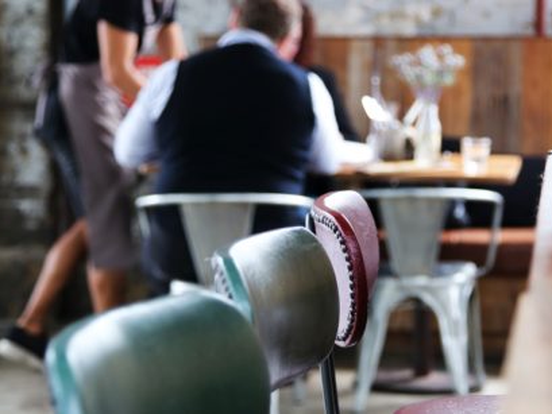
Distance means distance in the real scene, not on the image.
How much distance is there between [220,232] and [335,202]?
164 centimetres

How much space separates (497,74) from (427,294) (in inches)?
55.0

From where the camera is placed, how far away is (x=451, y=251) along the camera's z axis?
499cm

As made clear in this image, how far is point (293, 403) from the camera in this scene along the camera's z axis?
177 inches

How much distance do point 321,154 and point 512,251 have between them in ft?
4.05

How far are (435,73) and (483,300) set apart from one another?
851mm

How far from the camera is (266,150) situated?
3.95 metres

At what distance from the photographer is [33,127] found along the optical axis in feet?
19.7

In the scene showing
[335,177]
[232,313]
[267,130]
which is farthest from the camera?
[335,177]

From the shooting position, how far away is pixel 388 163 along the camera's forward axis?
4737 millimetres

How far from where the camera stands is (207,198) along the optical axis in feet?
12.8

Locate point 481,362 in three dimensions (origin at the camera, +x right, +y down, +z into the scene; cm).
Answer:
(69, 52, 480)

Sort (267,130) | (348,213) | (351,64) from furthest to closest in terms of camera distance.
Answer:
(351,64) → (267,130) → (348,213)

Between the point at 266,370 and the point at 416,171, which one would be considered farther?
the point at 416,171

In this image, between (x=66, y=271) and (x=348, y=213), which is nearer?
(x=348, y=213)

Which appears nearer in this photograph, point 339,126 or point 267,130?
point 267,130

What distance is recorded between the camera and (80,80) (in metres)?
4.88

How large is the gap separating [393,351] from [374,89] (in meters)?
1.02

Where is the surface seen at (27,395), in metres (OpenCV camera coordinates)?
(-0.79, 0.61, 4.67)

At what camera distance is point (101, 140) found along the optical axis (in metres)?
4.91

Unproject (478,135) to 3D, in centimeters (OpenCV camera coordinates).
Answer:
(79, -28, 557)

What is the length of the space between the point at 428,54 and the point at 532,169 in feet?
2.58

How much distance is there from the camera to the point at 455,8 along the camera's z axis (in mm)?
5770
